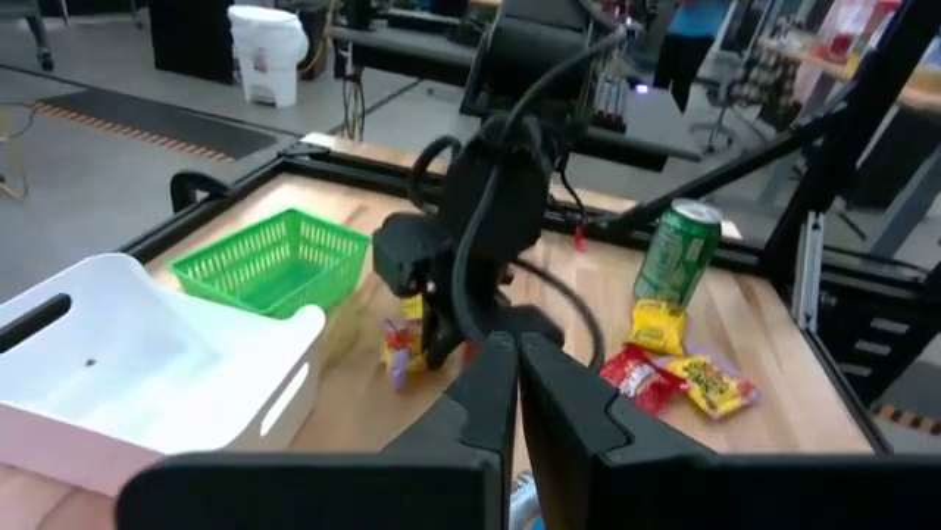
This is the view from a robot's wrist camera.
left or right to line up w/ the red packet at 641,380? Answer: Right!
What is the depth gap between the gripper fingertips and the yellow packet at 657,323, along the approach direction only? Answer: Approx. 0.358 metres.
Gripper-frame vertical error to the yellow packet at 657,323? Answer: In the end effector's frame, the vertical correction needed to align with the yellow packet at 657,323 is 0.169 metres down.
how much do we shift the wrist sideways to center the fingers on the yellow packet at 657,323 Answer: 0.183 metres right to line up with the yellow packet at 657,323.
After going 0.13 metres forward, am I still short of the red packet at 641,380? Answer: yes
